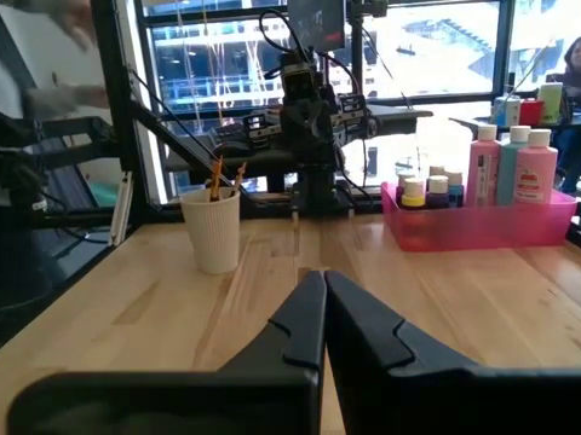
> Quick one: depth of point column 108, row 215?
I'd estimate 79.8 centimetres.
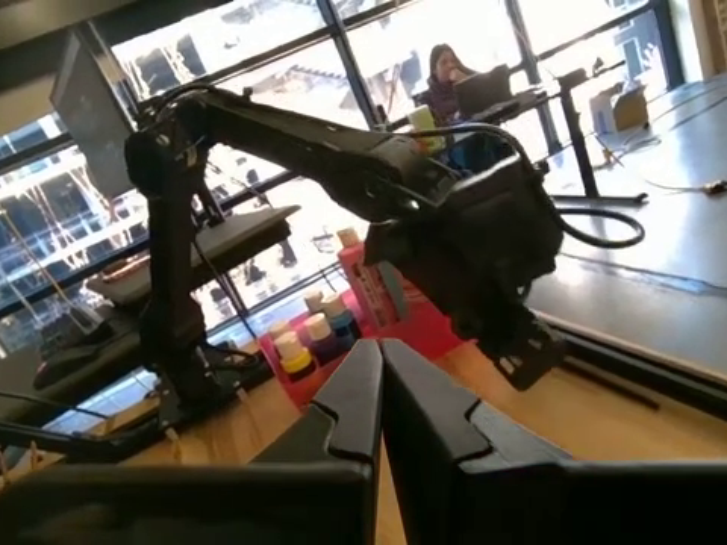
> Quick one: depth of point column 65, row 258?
I'd estimate 318.1 centimetres.
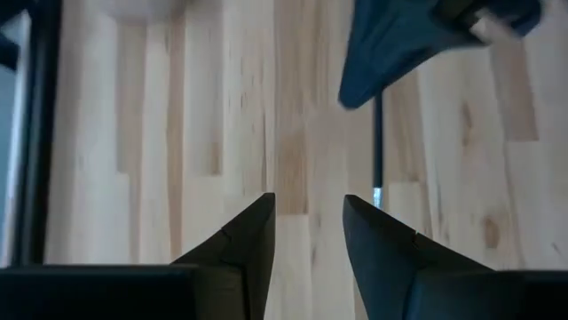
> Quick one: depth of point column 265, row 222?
I'd estimate 8.0 centimetres.
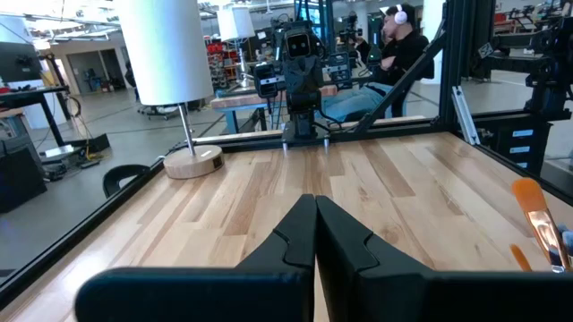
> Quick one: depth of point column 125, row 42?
I'd estimate 57.1 centimetres.
